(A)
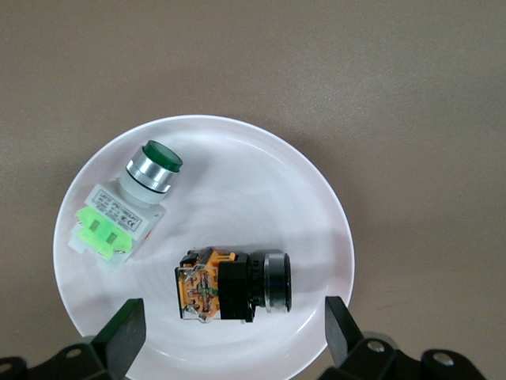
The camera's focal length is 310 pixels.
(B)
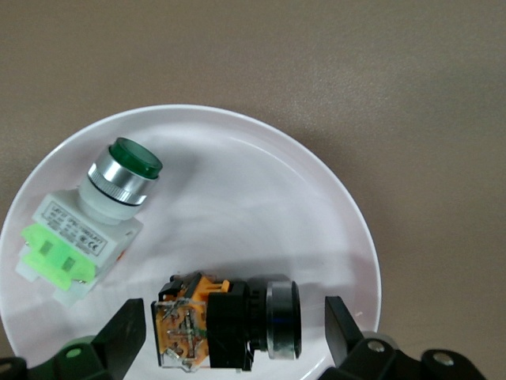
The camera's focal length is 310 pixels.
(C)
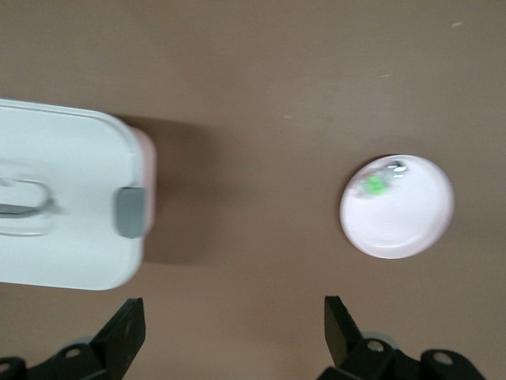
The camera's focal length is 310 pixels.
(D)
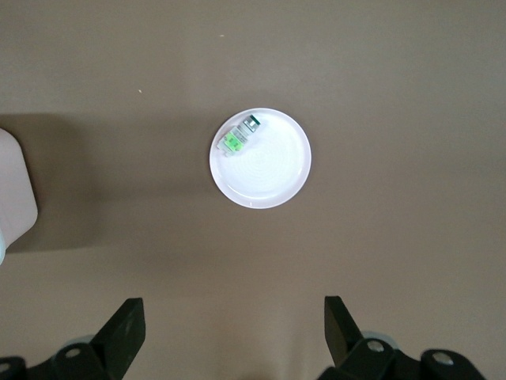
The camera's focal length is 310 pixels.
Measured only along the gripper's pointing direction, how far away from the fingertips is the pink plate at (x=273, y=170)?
422 mm

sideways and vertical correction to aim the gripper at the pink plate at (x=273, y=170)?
49 mm to the right; 50 mm up

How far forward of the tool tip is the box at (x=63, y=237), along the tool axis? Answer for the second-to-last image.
226 mm

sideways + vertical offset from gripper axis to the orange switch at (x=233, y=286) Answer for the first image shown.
1 mm to the left; 4 mm up

